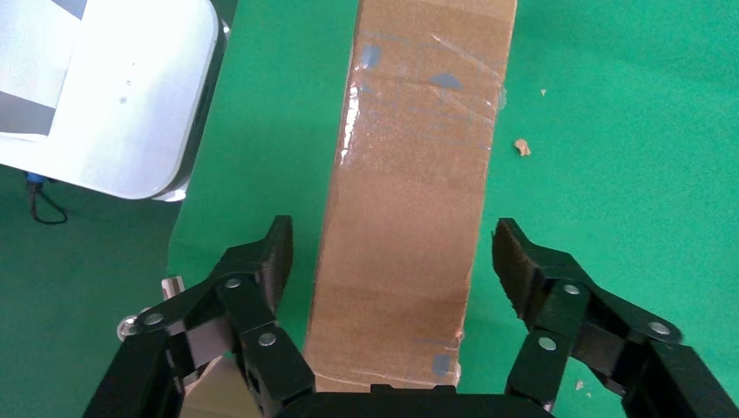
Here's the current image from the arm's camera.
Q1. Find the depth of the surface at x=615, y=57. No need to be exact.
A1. 34 cm.

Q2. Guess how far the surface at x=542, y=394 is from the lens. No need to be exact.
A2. 7 cm.

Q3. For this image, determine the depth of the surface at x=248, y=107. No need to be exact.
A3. 35 cm.

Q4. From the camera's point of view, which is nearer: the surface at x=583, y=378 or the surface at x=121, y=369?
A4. The surface at x=121, y=369.

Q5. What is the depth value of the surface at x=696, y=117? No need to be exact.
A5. 34 cm.

